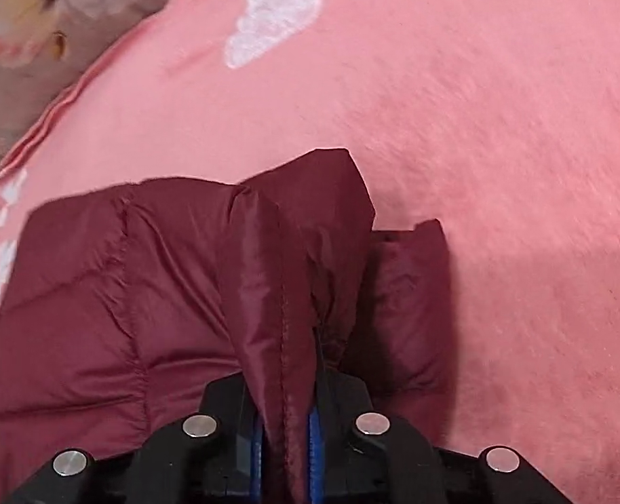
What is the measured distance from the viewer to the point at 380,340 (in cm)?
14.8

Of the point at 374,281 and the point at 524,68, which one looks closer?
the point at 374,281

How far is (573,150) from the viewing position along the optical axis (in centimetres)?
15.8

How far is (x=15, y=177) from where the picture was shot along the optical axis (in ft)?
2.054

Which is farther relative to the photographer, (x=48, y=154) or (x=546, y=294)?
(x=48, y=154)

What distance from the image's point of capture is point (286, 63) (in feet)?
0.998

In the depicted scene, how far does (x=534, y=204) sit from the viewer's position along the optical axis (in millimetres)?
162

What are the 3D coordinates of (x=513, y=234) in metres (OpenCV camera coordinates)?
(0.086, -0.007, 0.163)

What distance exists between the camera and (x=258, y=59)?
1.084ft

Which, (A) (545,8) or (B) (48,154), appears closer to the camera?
(A) (545,8)

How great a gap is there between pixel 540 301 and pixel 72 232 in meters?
0.215

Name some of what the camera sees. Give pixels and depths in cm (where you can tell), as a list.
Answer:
- quilted maroon puffer jacket (121, 300)
- pink fleece blanket (589, 124): 15.7 cm

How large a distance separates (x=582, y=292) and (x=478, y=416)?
6.2cm

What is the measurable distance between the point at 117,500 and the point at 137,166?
0.371 metres

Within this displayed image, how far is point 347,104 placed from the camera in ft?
0.817

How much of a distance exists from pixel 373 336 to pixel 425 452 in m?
0.080

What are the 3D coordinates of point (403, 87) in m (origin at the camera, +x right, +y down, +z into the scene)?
(0.056, -0.096, 0.229)

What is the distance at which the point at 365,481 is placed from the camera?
69 millimetres
